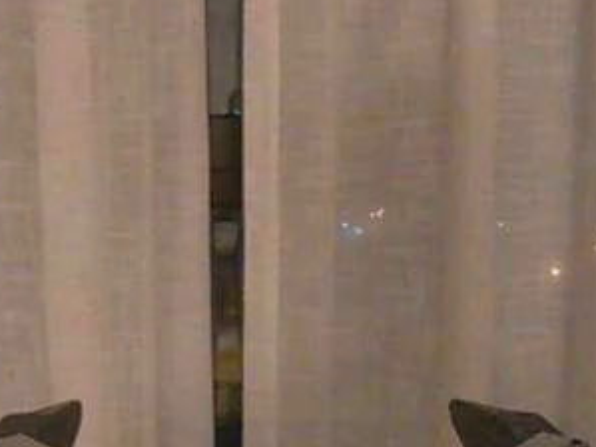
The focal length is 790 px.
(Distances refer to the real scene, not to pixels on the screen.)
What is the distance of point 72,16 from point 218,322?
0.258 meters

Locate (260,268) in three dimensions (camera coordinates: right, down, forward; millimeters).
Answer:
(-31, 35, 618)

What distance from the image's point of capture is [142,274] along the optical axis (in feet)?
1.995

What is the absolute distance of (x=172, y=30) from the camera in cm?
59.9

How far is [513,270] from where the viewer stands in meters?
0.636

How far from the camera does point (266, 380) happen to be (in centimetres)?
63.4

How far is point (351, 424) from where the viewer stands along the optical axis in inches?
25.63

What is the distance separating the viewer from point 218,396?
2.029ft

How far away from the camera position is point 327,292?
63.4 centimetres

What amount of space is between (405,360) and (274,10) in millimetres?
296

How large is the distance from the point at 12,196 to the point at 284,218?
0.212m

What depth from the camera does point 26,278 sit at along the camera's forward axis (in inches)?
23.28

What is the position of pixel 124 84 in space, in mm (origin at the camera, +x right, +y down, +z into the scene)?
(-133, -106, 591)

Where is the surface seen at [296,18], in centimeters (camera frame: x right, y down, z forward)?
(-0.3, -15.6, 60.5)

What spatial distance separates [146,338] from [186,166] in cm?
13.7

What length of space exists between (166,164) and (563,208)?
1.024 feet

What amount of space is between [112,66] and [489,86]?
28.4cm

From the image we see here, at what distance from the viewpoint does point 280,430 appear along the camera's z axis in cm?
64.4
